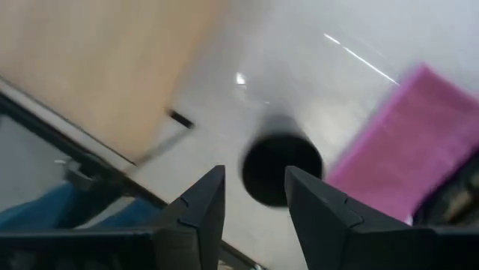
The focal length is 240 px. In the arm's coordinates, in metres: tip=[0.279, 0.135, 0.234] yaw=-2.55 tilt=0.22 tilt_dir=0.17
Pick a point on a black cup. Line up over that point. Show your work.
Black cup: pixel (281, 148)
Spot straight below the gripper: (281, 104)
Gap right in the image ≈ 0.006 m
Gap up in the image ≈ -0.023 m
Image right, in the arm's axes = (cos(yaw), sin(yaw)) = (cos(-2.55), sin(-2.55)) = (-0.830, -0.558)
Image up, in the arm's axes = (-sin(yaw), cos(yaw)) = (0.558, -0.830)
Move = gap right * image right + gap up * image up = 0.006 * (-0.830, -0.558) + (-0.023) * (0.558, -0.830) = (-0.018, 0.016) m
Target = tip + move = (0.279, 0.135) + (-0.018, 0.016) = (0.261, 0.151) m
Distance to move = sqrt((-0.018)^2 + 0.016^2) = 0.024 m
Lined up before the move (within 0.02 m)? 0.024 >= 0.02, so no
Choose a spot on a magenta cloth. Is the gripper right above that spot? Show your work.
Magenta cloth: pixel (413, 146)
Spot straight below the gripper: (281, 104)
Gap right in the image ≈ 0.172 m
Gap up in the image ≈ -0.049 m
Image right, in the arm's axes = (cos(yaw), sin(yaw)) = (cos(-2.55), sin(-2.55)) = (-0.830, -0.558)
Image up, in the arm's axes = (-sin(yaw), cos(yaw)) = (0.558, -0.830)
Move = gap right * image right + gap up * image up = 0.172 * (-0.830, -0.558) + (-0.049) * (0.558, -0.830) = (-0.170, -0.055) m
Target = tip + move = (0.279, 0.135) + (-0.170, -0.055) = (0.109, 0.080) m
Distance to move = sqrt((-0.170)^2 + (-0.055)^2) = 0.179 m
Lined up (within 0.02 m)? 0.179 >= 0.02, so no
